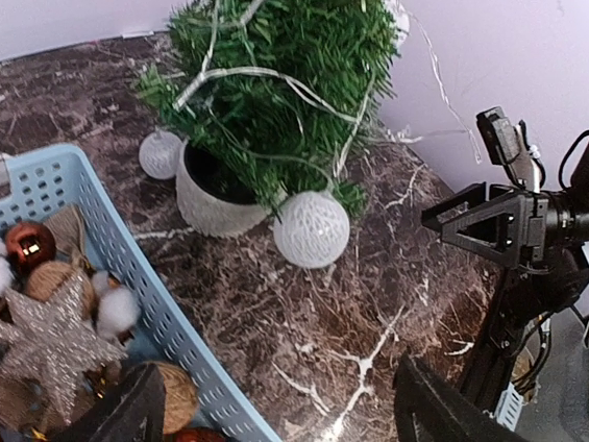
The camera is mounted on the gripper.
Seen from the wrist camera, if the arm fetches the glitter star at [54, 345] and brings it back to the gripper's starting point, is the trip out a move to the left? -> yes
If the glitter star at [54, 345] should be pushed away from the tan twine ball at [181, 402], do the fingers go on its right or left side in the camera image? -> right
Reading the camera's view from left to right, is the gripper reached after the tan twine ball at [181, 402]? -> yes
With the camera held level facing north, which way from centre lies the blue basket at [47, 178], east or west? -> west
